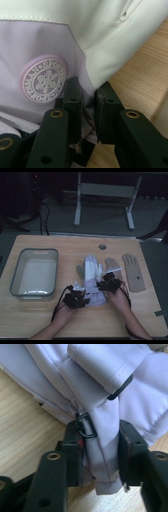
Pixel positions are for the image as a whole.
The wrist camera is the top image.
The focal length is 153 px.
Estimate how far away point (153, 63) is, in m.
0.131
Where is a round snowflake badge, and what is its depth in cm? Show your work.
Location: (43, 80)
Opposite edges: (44, 59), (44, 102)
Size in the image = 102 - 59 = 43 px
Actual size: about 2.4 cm
Depth = focal length * actual size / size in the image = 153 * 2.4 / 43 = 8.5 cm
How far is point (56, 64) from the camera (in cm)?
8.0
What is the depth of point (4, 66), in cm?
7.7
